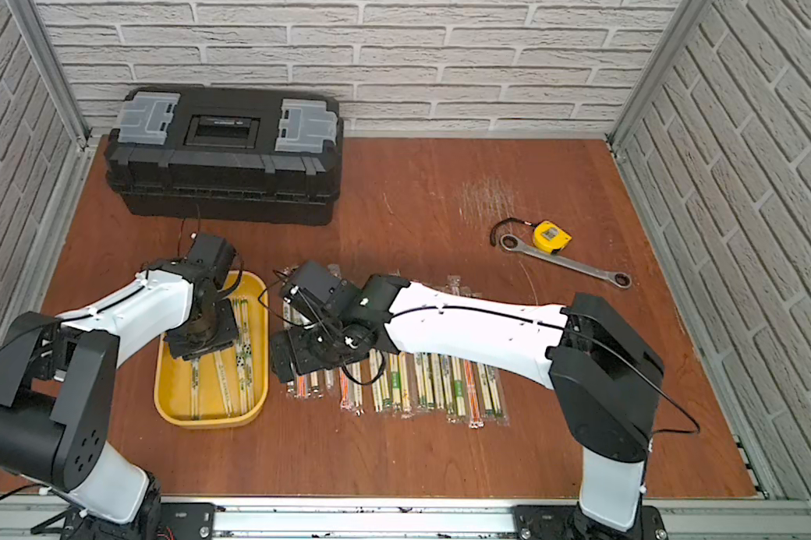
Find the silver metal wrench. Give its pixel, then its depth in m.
(513, 244), 1.053 m
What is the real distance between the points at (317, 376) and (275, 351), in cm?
16.3
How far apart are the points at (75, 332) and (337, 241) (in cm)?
62.1
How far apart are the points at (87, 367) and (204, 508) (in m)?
0.426
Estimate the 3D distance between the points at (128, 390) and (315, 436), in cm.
30.2
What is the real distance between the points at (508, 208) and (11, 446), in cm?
91.8
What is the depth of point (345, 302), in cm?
67.7
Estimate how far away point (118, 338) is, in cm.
48.6
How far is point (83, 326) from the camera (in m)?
0.499
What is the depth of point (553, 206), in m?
1.117
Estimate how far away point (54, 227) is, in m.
1.137
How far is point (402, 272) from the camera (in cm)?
101.2
